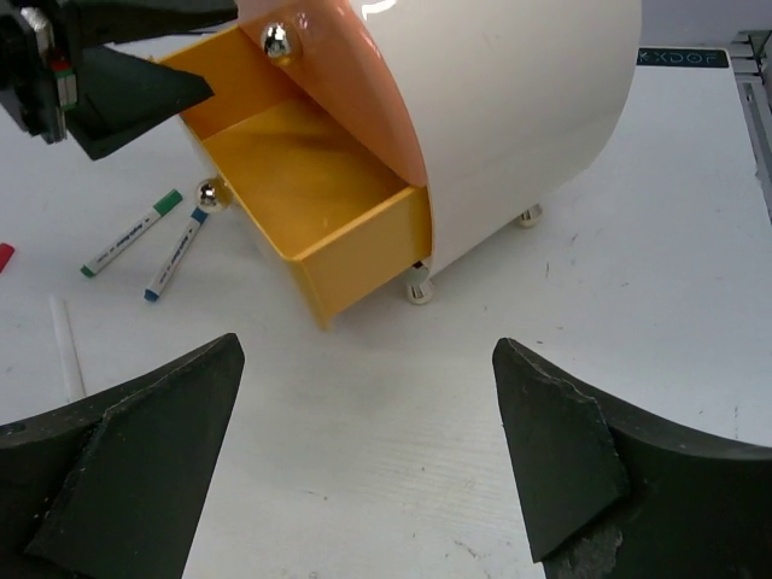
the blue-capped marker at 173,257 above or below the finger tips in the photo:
above
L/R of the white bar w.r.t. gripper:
left
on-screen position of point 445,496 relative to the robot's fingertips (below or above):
below
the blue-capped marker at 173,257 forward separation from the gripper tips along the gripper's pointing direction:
232 mm
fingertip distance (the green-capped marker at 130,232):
427 mm
